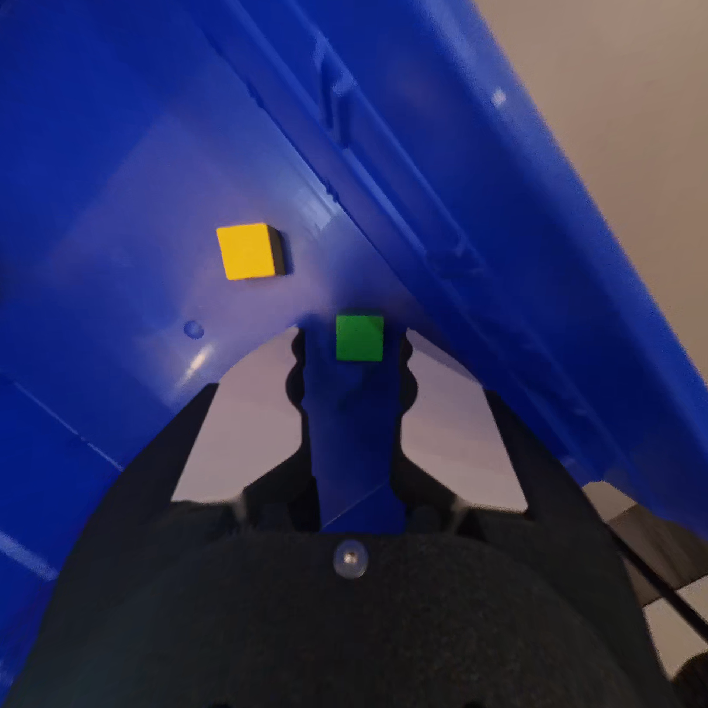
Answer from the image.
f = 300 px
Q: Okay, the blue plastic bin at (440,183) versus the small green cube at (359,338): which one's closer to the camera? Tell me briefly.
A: Closer: the blue plastic bin
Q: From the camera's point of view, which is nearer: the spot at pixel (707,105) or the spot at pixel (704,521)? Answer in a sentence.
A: The spot at pixel (704,521) is closest.
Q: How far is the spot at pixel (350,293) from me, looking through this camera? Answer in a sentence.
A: I'd estimate 14.1 cm.
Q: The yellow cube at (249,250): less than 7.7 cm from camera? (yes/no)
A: no
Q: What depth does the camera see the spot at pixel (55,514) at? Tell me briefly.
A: Approximately 13.5 cm.
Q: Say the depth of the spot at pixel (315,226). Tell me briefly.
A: Approximately 13.3 cm.
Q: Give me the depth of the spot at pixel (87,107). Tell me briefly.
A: Roughly 12.2 cm.
